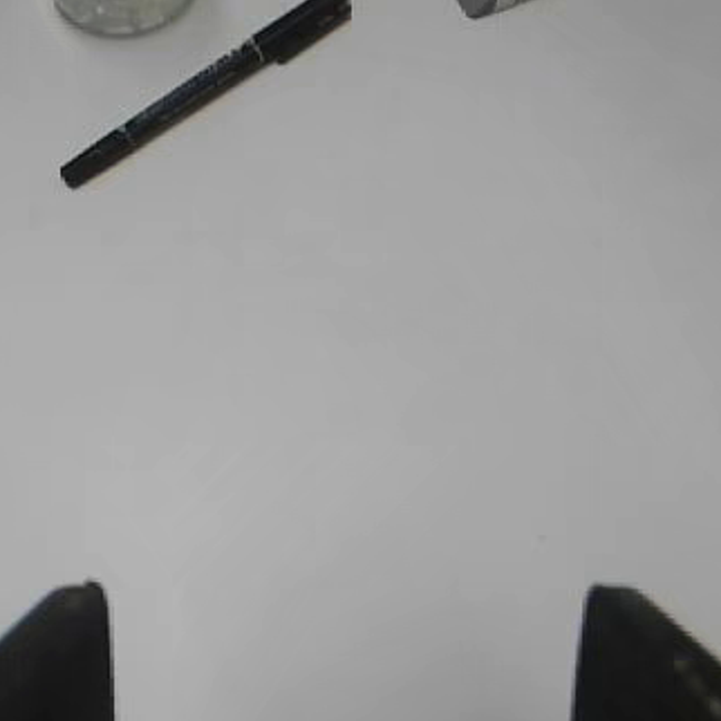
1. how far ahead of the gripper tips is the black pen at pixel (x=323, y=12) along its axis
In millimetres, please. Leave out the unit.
362
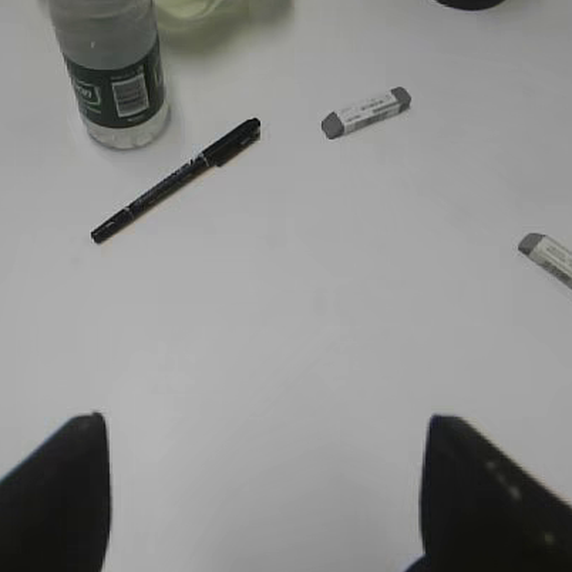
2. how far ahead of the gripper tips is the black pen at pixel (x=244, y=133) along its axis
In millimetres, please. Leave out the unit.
379
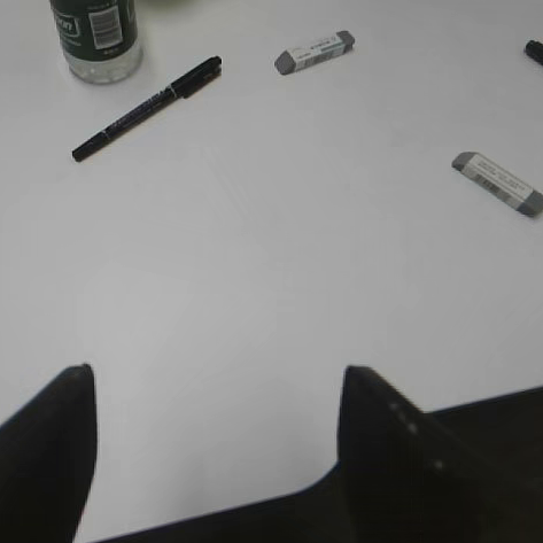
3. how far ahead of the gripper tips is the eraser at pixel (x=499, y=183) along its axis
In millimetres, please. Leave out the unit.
283
